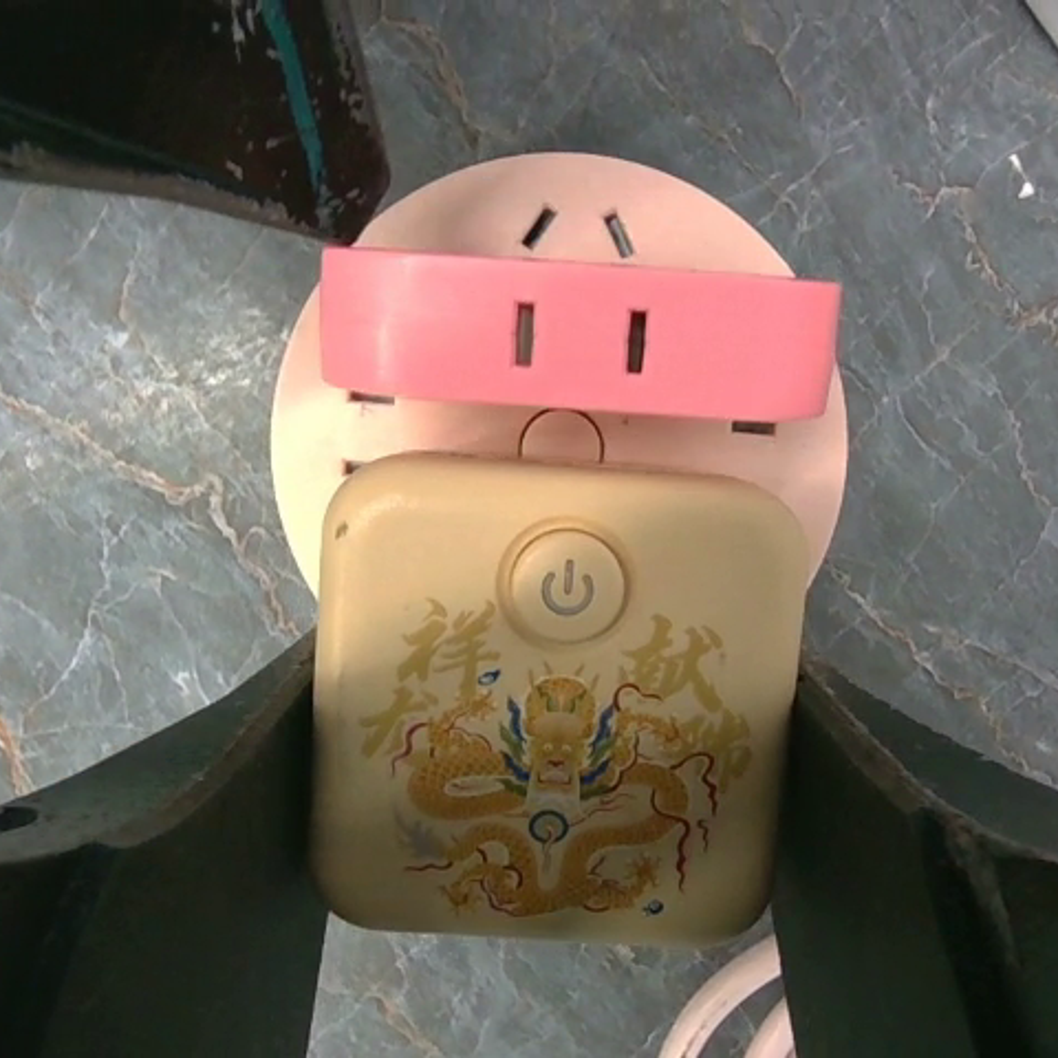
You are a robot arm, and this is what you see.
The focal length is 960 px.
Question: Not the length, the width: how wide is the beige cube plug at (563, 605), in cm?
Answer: 5.4

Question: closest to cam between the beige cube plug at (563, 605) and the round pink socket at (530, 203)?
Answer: beige cube plug

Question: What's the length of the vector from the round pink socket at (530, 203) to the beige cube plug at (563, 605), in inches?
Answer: 3.3

